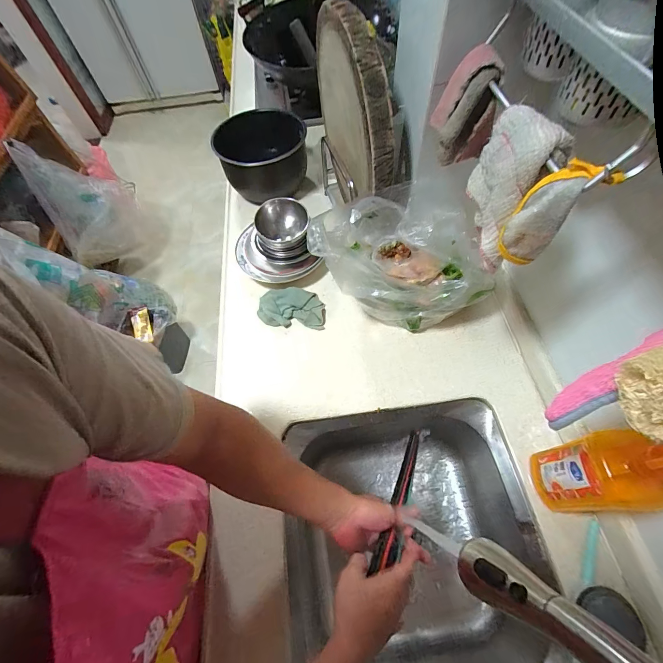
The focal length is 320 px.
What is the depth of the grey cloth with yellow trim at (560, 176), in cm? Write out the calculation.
Endpoints: (501, 257), (604, 166)
Actual size ≈ 13.6 cm
Size in pixels = sqrt((604 - 501)^2 + (257 - 166)^2) = 137 px
Distance from the camera = focal length * actual size / size in pixels = 320 * 13.6 / 137 = 31.8 cm
